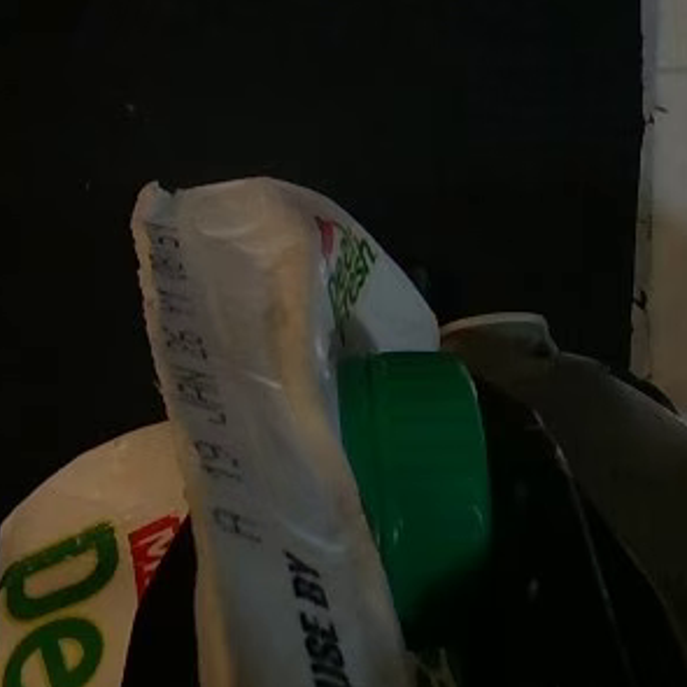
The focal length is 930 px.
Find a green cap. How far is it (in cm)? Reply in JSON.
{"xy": [408, 408], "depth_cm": 8.6}
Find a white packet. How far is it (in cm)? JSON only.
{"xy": [82, 543], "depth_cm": 12.2}
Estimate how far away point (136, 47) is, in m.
0.590
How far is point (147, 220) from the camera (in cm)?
9.4
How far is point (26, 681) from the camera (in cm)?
12.5
